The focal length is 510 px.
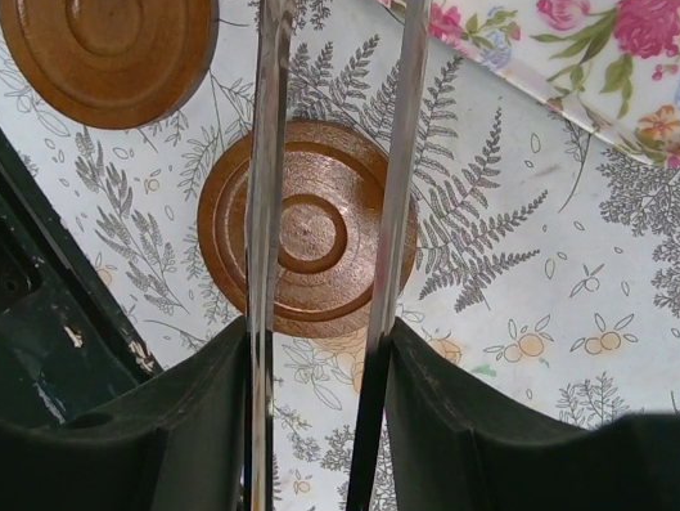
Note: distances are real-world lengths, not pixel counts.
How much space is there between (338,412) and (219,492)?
0.658ft

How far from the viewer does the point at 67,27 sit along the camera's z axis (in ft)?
0.777

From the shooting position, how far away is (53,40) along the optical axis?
239mm

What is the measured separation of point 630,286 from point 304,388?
0.175 metres

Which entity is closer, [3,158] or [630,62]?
[630,62]

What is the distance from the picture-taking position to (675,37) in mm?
205

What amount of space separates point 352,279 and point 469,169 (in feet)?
0.250

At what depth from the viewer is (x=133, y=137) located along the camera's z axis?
25.8 cm

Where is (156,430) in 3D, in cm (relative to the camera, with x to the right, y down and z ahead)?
(-2.4, 2.3, 6.5)

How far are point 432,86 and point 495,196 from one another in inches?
2.27

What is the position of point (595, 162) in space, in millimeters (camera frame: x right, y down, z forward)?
(113, -41, 226)

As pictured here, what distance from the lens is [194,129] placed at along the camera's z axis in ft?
0.823

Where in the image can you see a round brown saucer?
(315,236)

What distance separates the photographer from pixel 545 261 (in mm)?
242

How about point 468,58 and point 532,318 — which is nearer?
point 468,58

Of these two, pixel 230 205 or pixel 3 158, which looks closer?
pixel 230 205

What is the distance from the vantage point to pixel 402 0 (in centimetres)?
21.6

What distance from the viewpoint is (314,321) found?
0.260 m
